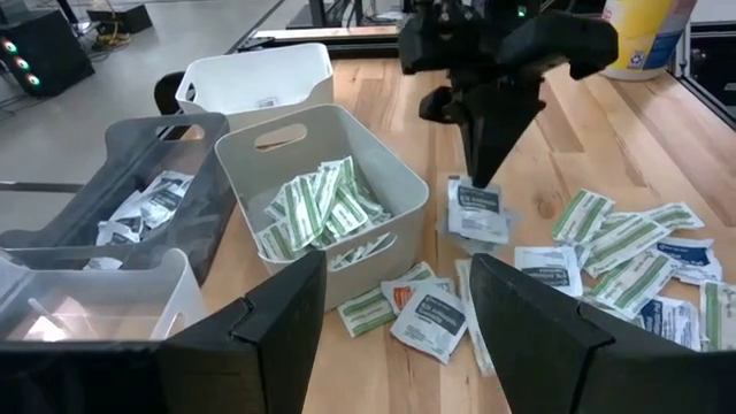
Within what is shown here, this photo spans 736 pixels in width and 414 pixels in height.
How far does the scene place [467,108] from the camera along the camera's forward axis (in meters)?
0.307

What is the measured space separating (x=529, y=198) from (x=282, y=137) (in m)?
0.307

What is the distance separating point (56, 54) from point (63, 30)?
0.201 metres

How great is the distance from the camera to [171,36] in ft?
11.984

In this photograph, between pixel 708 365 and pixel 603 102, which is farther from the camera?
pixel 603 102

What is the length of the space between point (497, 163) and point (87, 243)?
39.1cm

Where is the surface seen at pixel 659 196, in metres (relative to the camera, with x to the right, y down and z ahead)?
(0.293, -0.016, 0.374)

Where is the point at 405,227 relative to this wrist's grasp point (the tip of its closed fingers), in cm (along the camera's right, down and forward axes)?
(1.6, -0.7, 17.4)

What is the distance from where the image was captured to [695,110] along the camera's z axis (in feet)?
1.580

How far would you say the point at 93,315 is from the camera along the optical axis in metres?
0.325

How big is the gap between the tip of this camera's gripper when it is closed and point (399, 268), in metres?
0.211

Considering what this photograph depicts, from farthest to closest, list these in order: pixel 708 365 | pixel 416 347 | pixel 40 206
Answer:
pixel 40 206 > pixel 416 347 > pixel 708 365

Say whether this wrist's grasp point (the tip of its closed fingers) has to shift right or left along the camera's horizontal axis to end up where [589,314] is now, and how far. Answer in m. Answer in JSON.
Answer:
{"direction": "right", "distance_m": 0.031}

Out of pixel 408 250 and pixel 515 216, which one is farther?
pixel 515 216

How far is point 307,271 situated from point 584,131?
0.490m

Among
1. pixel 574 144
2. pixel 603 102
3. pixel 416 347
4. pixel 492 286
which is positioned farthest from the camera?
pixel 603 102

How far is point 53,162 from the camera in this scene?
2168 mm

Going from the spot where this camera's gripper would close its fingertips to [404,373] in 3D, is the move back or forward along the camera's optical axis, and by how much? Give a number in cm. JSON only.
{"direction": "forward", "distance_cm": 15.8}

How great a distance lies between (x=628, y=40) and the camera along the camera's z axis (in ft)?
1.710

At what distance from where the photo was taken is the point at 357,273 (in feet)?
0.954

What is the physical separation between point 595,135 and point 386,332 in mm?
370

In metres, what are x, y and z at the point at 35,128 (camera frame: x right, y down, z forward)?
(-2.284, -0.570, 2.512)

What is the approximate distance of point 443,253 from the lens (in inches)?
13.55

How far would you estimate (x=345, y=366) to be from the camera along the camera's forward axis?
0.275 meters

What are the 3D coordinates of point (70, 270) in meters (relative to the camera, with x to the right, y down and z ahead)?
(-0.236, 0.046, 0.290)

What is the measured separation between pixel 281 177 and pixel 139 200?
0.503ft

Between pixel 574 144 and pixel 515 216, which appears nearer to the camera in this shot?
pixel 515 216
